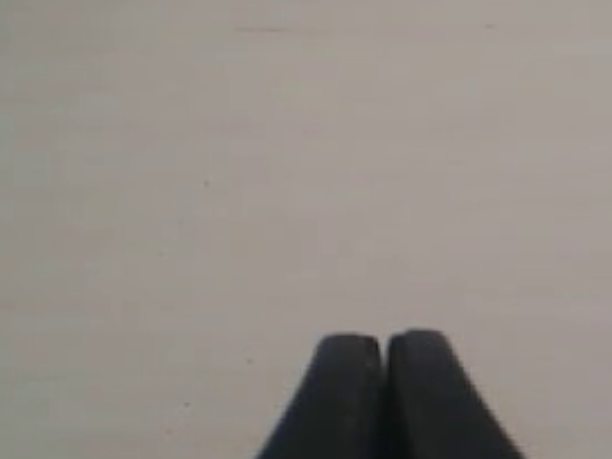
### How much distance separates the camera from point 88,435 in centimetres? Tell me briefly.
32.2 centimetres, roughly.

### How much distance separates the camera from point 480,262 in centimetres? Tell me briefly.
36.7 centimetres, roughly.

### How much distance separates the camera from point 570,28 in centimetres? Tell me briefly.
48.0 centimetres, roughly.

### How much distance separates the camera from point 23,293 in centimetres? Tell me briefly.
36.7 centimetres, roughly.

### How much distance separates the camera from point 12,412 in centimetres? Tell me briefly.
33.0 centimetres, roughly.

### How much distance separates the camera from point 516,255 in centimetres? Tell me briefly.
36.9 centimetres, roughly.

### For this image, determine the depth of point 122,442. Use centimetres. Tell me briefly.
Around 31.9 centimetres.

